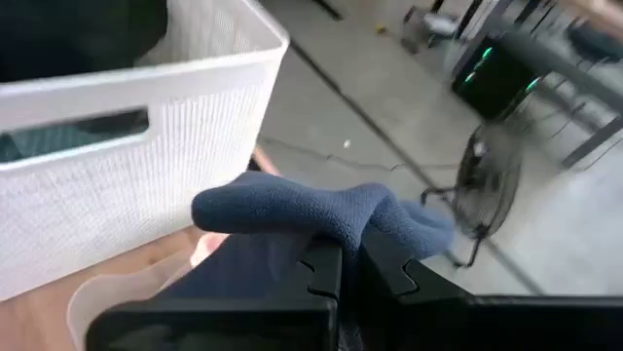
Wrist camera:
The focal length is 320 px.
does the point at (373, 282) sit closer to the lens than the basket wall at (128, 161) does

yes

In this picture, how far from the camera is the blue fabric at (321, 214)? Give it in meters. Leave out the unit.

0.09

Okay, the point at (372, 62) versus the point at (343, 142): which one's closer to the camera?

point at (343, 142)

Out of the point at (593, 244) and the point at (422, 81), which one is the farther away?

point at (422, 81)

Checking: how far is the point at (481, 170) from my camera right now? Give it in meters. Leave out the unit.

1.38

Is it more than 0.4 meters from the camera to the point at (81, 21)?

no

